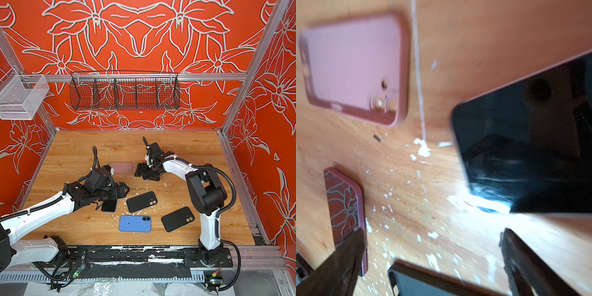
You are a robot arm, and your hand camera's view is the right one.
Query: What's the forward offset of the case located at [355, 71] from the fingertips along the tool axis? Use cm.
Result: around 10.8 cm
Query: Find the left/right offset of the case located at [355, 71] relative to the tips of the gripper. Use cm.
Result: 7.1 cm to the left
